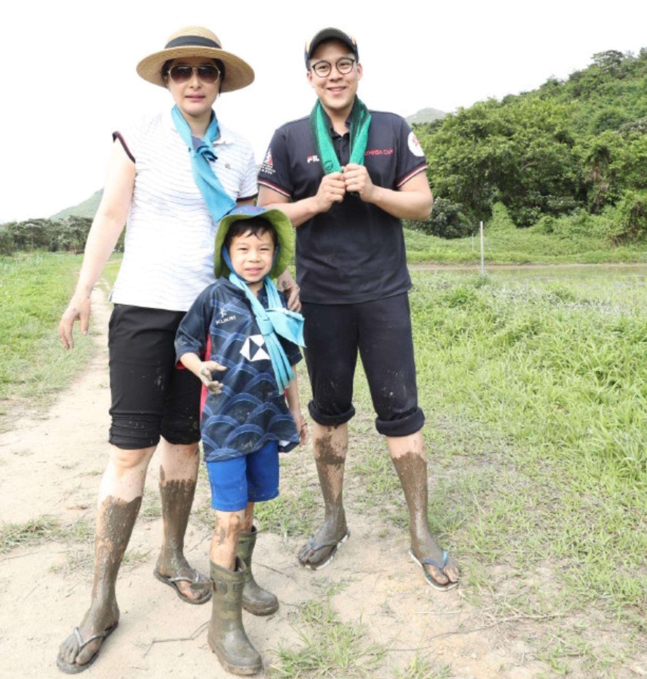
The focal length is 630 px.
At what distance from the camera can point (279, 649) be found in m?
2.08

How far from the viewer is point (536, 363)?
198 inches

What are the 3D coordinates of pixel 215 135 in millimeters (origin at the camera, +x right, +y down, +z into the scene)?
(-389, -731, 2275)

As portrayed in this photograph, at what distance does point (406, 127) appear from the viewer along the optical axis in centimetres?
261

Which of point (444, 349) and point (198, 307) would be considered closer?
point (198, 307)

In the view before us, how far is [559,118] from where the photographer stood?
1298 inches

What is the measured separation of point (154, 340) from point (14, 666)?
113 cm

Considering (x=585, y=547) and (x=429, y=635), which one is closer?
(x=429, y=635)

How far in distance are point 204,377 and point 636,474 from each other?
7.60 ft

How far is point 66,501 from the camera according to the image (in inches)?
129

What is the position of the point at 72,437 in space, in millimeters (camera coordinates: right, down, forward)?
(-1716, 667, 4332)

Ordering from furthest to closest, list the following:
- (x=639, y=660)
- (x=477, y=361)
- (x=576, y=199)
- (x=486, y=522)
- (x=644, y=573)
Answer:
(x=576, y=199)
(x=477, y=361)
(x=486, y=522)
(x=644, y=573)
(x=639, y=660)

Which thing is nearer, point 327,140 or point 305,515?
point 327,140

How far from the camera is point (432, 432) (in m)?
4.03

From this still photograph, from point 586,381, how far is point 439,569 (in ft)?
8.20

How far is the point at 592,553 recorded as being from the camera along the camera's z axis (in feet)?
8.23

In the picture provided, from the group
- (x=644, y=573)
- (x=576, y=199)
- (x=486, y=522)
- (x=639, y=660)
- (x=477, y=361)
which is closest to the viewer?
(x=639, y=660)

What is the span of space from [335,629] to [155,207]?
5.16 feet

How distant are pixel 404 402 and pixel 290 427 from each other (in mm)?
594

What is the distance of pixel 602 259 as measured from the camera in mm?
23156

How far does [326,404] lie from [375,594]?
774mm

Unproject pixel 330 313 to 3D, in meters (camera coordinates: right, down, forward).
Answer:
(0.03, -0.11, 2.60)

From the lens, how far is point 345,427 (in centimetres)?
278
